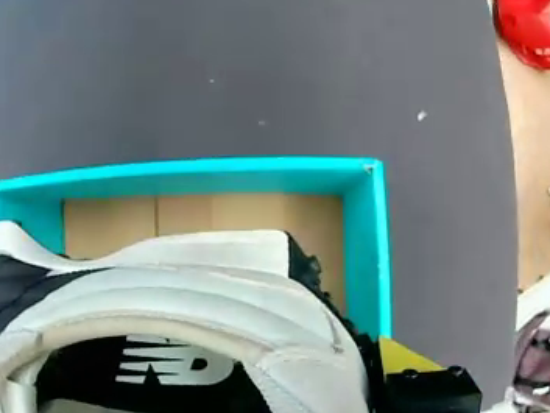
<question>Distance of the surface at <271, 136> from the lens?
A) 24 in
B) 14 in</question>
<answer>B</answer>
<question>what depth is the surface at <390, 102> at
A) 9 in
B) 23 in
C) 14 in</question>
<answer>C</answer>
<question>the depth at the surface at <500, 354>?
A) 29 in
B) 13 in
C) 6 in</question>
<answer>B</answer>
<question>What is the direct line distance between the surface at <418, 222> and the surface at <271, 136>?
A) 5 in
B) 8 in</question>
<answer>B</answer>
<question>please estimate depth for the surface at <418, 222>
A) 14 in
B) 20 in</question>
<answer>A</answer>
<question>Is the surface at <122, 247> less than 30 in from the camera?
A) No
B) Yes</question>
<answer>B</answer>
